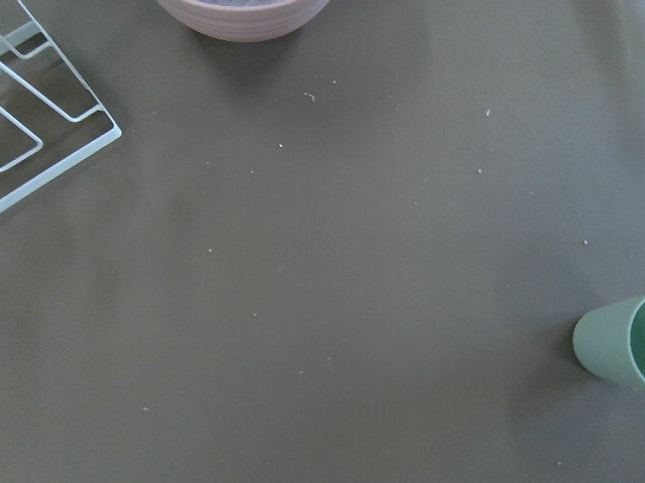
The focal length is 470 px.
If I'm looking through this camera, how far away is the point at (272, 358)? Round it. 15 inches
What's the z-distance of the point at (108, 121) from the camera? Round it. 16 inches
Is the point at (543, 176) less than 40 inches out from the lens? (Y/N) Y
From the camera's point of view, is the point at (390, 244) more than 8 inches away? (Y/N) Y
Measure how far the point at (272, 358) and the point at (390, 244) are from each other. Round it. 5 inches
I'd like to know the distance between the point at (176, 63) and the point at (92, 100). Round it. 3 inches
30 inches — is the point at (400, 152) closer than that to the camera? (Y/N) Y
